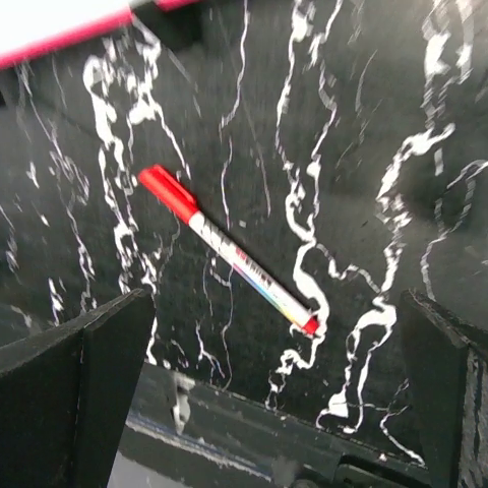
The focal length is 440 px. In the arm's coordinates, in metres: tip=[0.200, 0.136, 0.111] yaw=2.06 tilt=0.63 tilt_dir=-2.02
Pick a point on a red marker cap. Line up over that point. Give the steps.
Red marker cap: at (161, 183)
Where the gripper would land: (354, 217)
Error right in the picture ≈ -0.118 m
Error up in the picture ≈ 0.011 m
Picture right, in the arm's axes = (cos(yaw), sin(yaw)) = (cos(2.06), sin(2.06)) = (-0.470, 0.883)
Picture up, in the arm's axes = (-sin(yaw), cos(yaw)) = (-0.883, -0.470)
Move = error right × picture right + error up × picture up = -0.118 × (-0.470, 0.883) + 0.011 × (-0.883, -0.470) = (0.046, -0.109) m
Goal = tip + move = (0.200, 0.136) + (0.046, -0.109) = (0.246, 0.027) m
Distance to move = √(0.046² + (-0.109)²) = 0.118 m
Lined up to begin with (within 0.02 m)? 0.118 ≥ 0.02, so no
